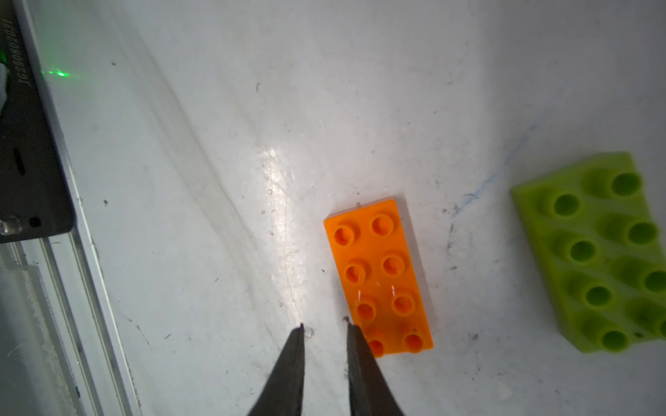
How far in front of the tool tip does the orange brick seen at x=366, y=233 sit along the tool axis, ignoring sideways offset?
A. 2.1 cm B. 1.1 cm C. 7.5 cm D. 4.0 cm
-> A
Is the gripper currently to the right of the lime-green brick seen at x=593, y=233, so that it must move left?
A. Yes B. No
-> B
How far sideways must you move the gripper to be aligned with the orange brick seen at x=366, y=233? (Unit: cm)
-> right: 1.6 cm
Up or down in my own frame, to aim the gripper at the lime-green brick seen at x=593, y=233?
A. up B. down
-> A
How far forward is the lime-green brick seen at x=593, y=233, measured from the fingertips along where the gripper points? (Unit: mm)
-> 7 mm
